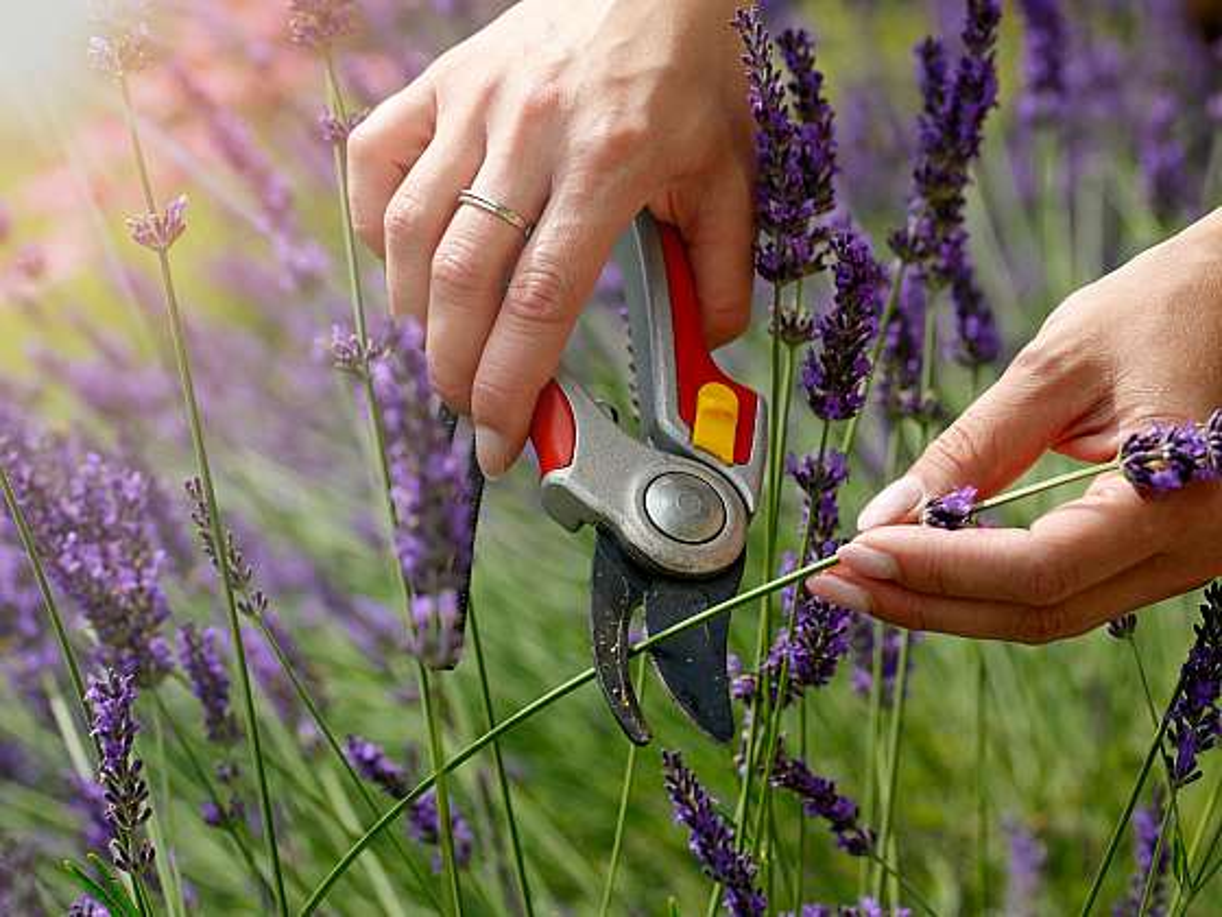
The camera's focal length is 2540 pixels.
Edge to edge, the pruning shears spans five centimetres.
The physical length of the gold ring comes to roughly two centimetres.
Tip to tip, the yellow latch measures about two centimetres.
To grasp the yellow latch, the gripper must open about one centimetre.
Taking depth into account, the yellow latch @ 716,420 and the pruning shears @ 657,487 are three centimetres apart.
